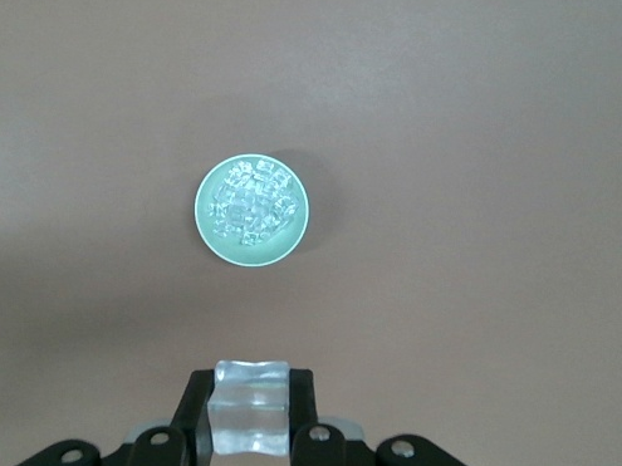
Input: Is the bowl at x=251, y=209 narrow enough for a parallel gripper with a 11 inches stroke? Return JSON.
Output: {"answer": true}
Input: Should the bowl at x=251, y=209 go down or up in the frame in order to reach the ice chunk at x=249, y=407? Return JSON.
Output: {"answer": "down"}
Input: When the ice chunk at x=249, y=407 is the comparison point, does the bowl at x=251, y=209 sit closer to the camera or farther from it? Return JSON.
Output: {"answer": "farther"}
